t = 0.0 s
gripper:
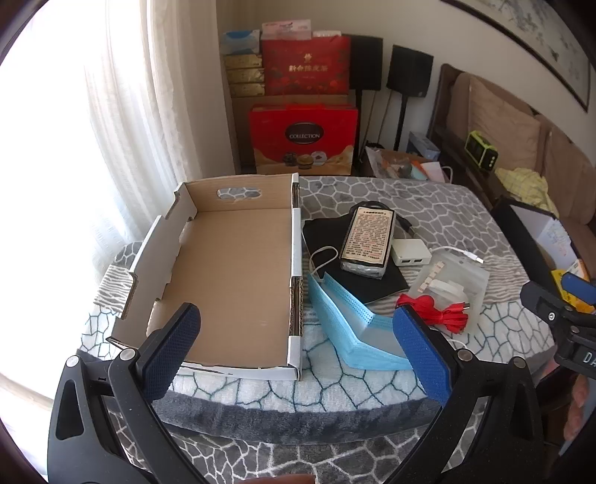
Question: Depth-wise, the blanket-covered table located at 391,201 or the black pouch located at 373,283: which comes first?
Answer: the black pouch

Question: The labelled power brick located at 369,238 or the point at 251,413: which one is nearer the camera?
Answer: the point at 251,413

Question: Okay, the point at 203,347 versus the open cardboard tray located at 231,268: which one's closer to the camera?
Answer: the point at 203,347

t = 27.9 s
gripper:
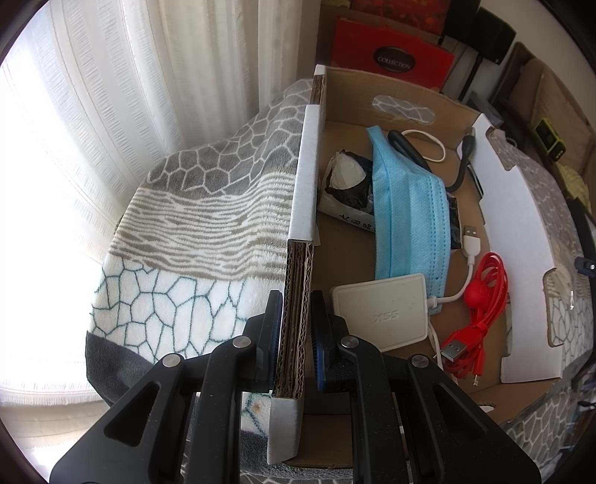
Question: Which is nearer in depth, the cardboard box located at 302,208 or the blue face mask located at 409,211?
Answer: the cardboard box

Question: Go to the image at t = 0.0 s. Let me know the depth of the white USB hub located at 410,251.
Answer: 0.278 meters

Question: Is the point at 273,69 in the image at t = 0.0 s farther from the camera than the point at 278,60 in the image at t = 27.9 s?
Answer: yes

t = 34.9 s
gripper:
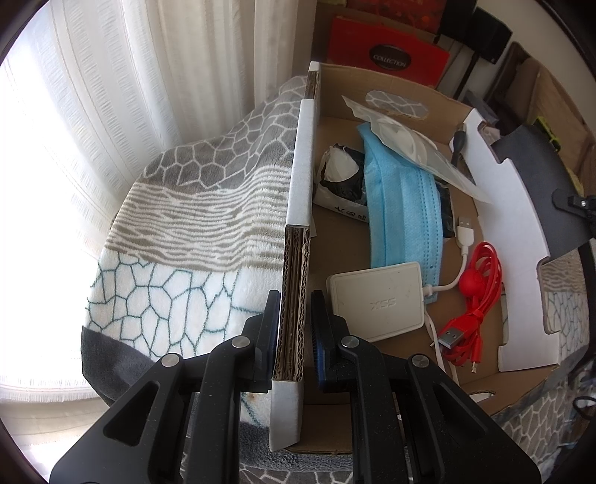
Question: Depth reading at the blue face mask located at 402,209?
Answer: 0.127 meters

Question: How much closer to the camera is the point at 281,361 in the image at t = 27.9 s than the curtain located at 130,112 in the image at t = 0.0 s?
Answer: 0.207 meters

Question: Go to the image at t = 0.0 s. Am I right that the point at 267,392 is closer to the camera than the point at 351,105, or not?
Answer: yes

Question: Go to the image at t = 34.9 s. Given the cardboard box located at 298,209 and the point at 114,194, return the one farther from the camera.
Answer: the point at 114,194

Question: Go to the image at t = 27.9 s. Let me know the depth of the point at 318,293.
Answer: 0.115 meters

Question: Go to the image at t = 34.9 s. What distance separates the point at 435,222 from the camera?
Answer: 0.123 meters

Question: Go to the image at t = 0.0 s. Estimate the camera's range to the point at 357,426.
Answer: 0.151 meters

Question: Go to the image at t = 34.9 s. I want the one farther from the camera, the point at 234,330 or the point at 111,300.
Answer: the point at 111,300

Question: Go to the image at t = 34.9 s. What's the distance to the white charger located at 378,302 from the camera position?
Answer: 0.113 meters

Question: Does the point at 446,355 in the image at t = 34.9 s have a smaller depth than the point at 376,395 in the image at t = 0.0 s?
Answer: yes

